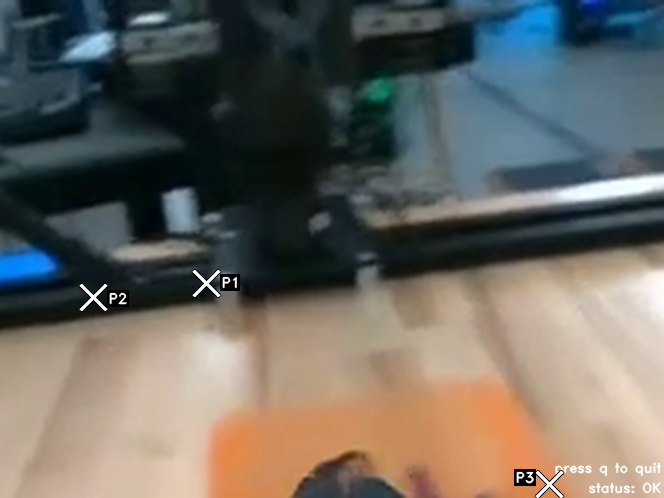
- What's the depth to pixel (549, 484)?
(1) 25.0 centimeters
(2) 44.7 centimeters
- (2)
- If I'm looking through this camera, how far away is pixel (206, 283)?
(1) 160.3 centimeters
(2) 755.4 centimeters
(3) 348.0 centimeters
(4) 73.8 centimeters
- (4)
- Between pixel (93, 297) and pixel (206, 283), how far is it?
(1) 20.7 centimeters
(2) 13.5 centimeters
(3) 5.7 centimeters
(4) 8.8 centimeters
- (4)
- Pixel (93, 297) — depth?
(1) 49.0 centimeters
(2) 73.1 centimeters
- (2)
